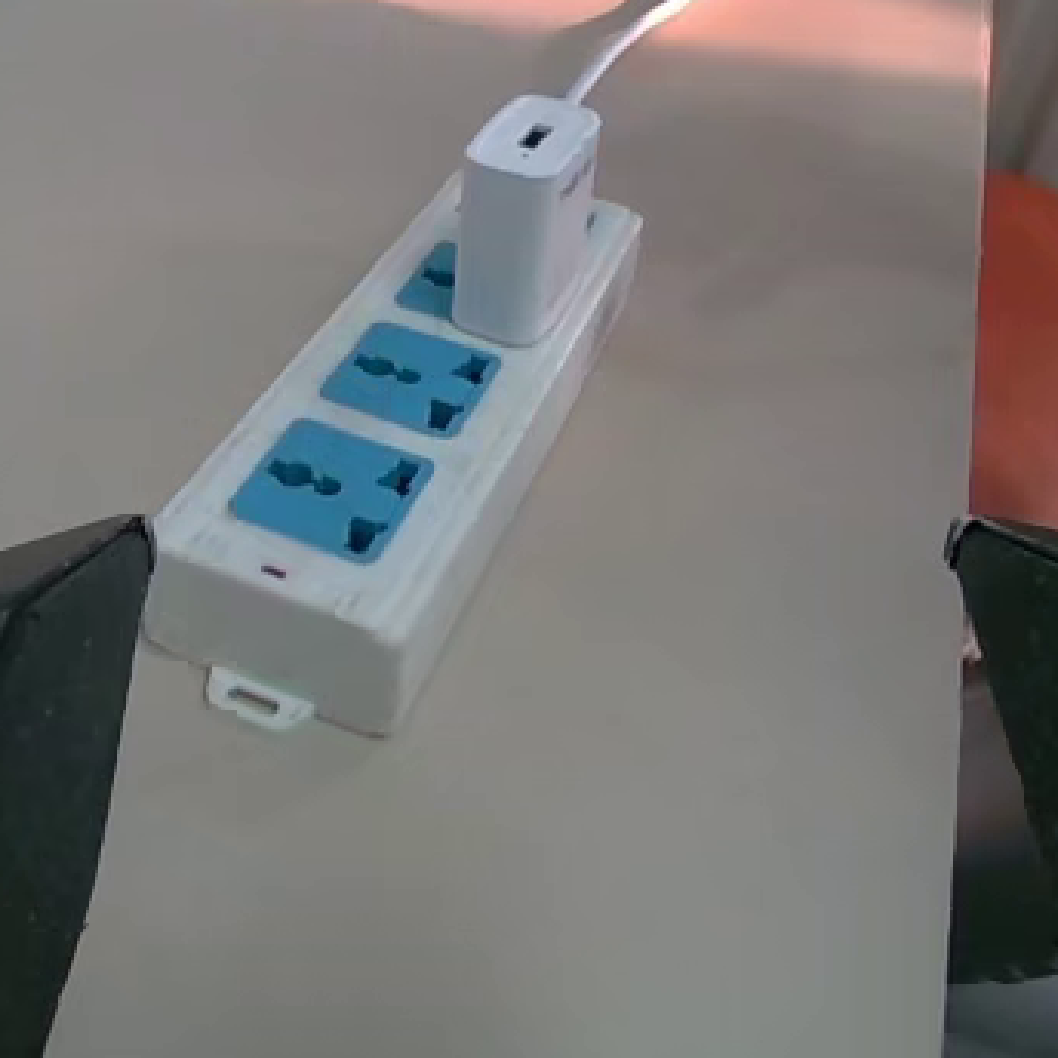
**Question:** I'm curious how long the white charger near x=533, y=158 is.
**Answer:** I'd say 5.9 cm.

**Question:** Report the point-to-point distance between the white charger near x=533, y=158 and the power strip near x=327, y=542.
**Answer:** I get 10.1 cm.

**Question:** What's the z-distance of the white charger near x=533, y=158 from the camera?
**Answer:** It's 27.9 cm away.

